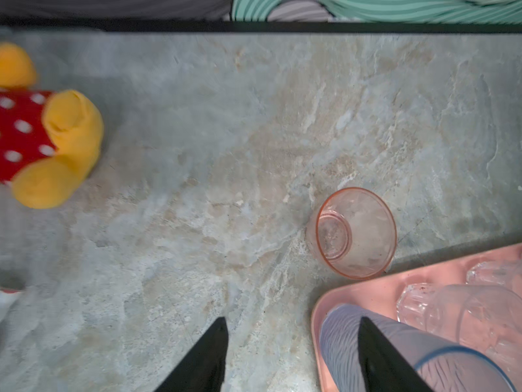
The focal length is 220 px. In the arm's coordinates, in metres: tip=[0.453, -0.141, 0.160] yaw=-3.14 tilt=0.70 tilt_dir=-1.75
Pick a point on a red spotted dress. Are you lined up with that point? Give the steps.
Red spotted dress: pixel (35, 136)
Spot straight below the gripper: (269, 283)
Error right in the picture ≈ -0.197 m
Error up in the picture ≈ 0.117 m
Picture right, in the arm's axes = (cos(yaw), sin(yaw)) = (cos(-3.14), sin(-3.14)) = (-1.000, -0.002)
Picture up, in the arm's axes = (-sin(yaw), cos(yaw)) = (0.002, -1.000)
Move = error right × picture right + error up × picture up = -0.197 × (-1.000, -0.002) + 0.117 × (0.002, -1.000) = (0.197, -0.117) m
Goal = tip + move = (0.453, -0.141) + (0.197, -0.117) = (0.650, -0.258) m
Length of the move = √(0.197² + (-0.117)²) = 0.229 m
Lined up (within 0.02 m)? 0.229 ≥ 0.02, so no
